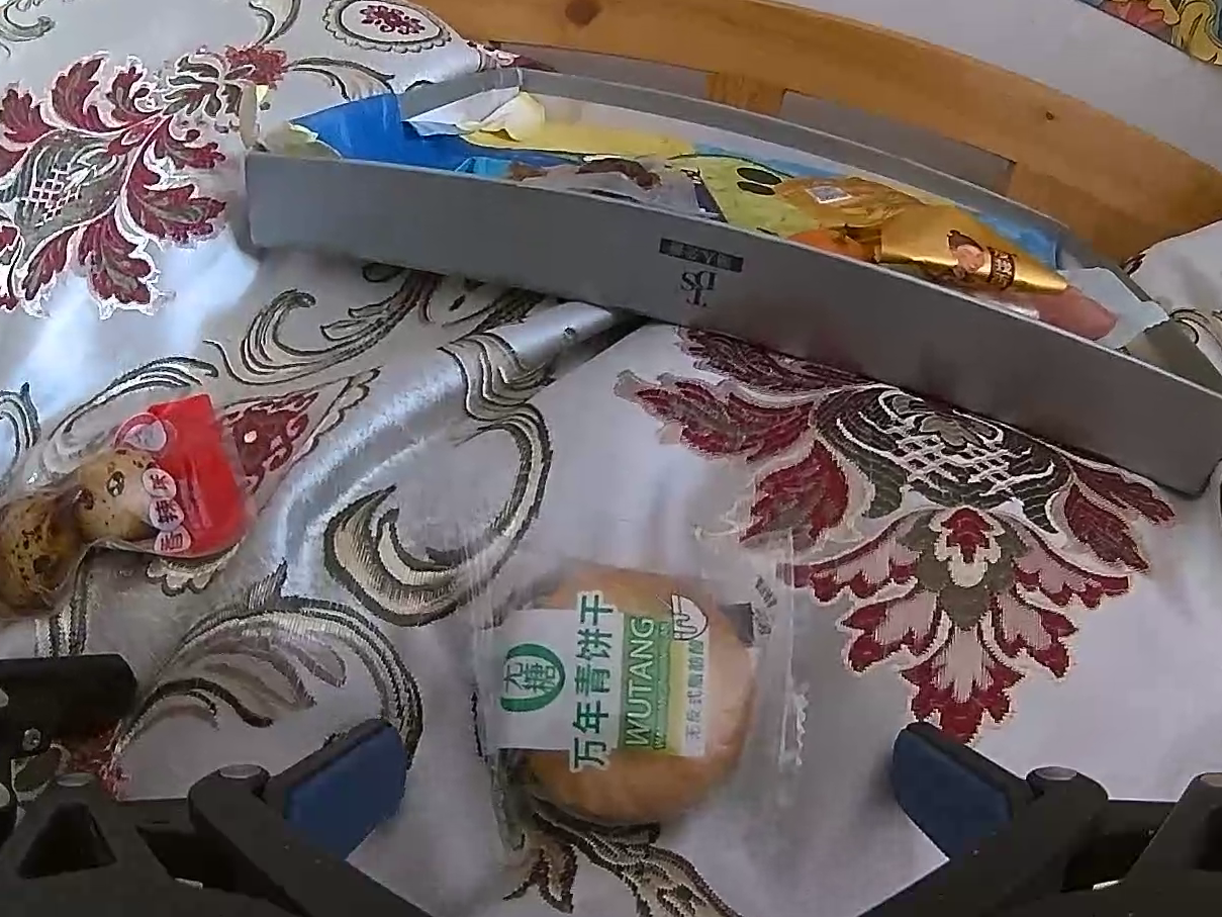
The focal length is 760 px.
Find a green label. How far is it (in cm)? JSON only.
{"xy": [530, 678], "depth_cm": 13.1}
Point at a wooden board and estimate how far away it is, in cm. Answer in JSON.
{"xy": [1086, 167], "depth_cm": 35.1}
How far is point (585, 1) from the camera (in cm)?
36.9
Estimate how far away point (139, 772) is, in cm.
12.5
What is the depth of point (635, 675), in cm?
13.2
